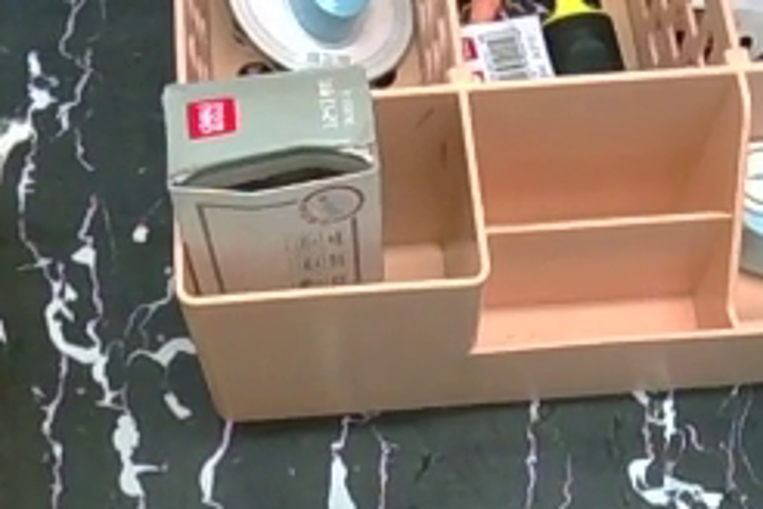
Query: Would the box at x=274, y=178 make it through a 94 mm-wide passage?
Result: yes
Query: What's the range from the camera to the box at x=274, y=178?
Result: 322 mm
